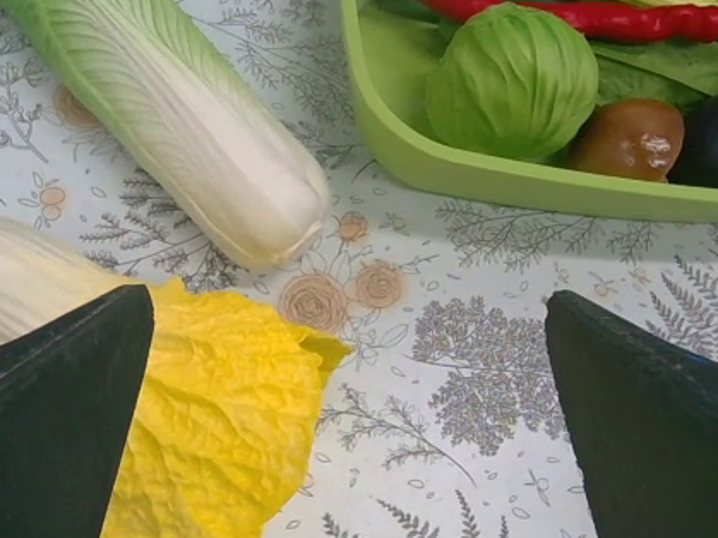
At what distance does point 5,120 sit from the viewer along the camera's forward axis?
1.238 ft

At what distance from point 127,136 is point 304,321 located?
137 mm

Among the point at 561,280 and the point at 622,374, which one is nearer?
the point at 622,374

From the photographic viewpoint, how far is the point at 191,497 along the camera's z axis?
0.242 meters

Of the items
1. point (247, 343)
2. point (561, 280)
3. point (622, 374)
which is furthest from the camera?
point (561, 280)

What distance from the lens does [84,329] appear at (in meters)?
0.116

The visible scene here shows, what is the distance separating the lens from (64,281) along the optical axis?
0.281m

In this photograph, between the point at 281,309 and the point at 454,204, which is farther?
the point at 454,204

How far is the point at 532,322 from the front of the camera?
41.0cm

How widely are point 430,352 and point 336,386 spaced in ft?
0.192

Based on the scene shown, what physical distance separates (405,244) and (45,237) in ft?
0.658

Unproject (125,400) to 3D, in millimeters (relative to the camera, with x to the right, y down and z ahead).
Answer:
(-47, 26, 137)

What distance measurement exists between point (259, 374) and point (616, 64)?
0.321 m

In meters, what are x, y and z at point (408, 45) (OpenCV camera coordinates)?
(0.034, -0.154, 0.454)

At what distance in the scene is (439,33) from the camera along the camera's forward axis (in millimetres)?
459

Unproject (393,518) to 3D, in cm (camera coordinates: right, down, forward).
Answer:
(1.8, 12.7, 35.2)

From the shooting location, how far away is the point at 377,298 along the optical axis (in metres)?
0.393

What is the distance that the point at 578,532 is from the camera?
1.222 feet

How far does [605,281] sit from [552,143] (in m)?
0.102

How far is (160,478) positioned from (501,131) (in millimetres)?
251

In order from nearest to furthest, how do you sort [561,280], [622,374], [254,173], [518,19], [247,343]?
[622,374], [247,343], [254,173], [518,19], [561,280]

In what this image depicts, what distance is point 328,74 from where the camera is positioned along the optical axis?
0.439 m

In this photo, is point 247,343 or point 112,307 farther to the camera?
point 247,343
